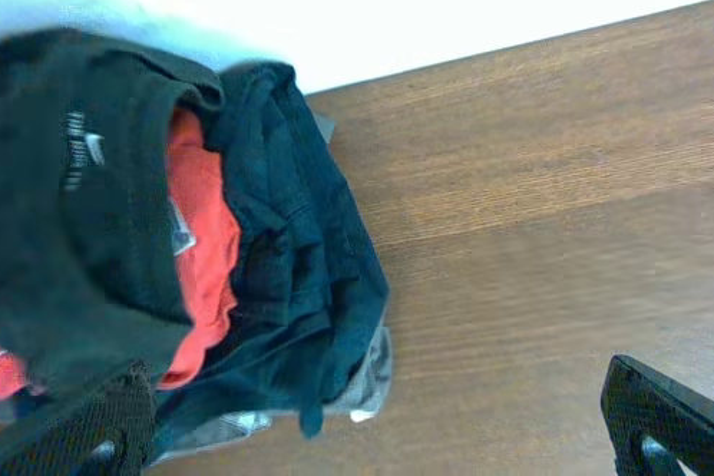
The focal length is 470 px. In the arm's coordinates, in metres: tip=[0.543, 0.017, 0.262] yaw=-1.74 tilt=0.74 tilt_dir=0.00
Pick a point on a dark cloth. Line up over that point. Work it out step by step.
Dark cloth: pixel (50, 268)
Where the gripper would land: (434, 357)
Error right in the image ~ -0.185 m
Error up in the image ~ 0.044 m
Image right, in the arm's axes = (cos(yaw), sin(yaw)) = (cos(-1.74), sin(-1.74)) = (-0.168, -0.986)
Image up, in the arm's axes = (-sin(yaw), cos(yaw)) = (0.986, -0.168)
Move = error right * image right + error up * image up = -0.185 * (-0.168, -0.986) + 0.044 * (0.986, -0.168) = (0.074, 0.175) m
New position = tip + move = (0.543, 0.017) + (0.074, 0.175) = (0.617, 0.192) m
Length of the move = sqrt(0.074**2 + 0.175**2) = 0.190 m
Lined up before moving (within 0.02 m)? 0.190 >= 0.02, so no
